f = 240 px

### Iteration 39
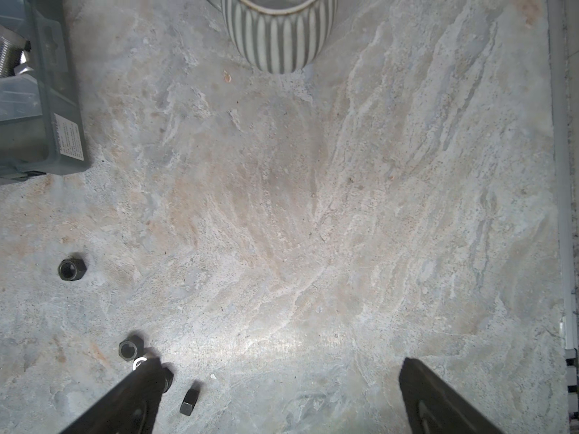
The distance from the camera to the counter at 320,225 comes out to 26.4 centimetres.

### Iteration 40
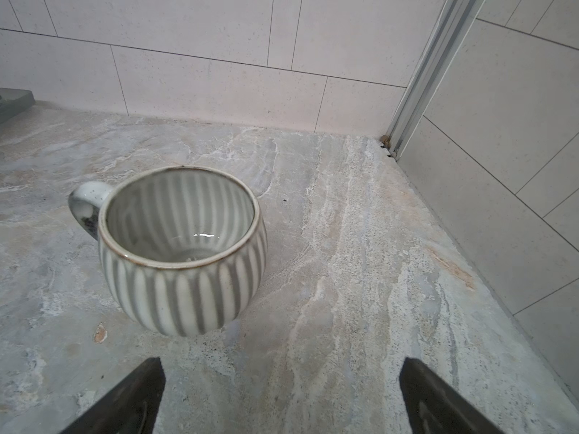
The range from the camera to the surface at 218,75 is 37.4 centimetres.
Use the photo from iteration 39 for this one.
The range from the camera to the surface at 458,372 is 26.3 centimetres.
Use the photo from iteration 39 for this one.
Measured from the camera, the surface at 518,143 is 27.3 centimetres away.
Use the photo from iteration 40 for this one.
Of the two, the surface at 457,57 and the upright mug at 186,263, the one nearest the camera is the upright mug at 186,263.
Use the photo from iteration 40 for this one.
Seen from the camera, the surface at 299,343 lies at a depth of 17.5 centimetres.
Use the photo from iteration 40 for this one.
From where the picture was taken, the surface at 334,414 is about 14.8 centimetres away.
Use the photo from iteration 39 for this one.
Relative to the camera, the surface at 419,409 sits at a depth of 7.6 centimetres.
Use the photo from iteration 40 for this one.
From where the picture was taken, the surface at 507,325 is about 22.1 centimetres away.
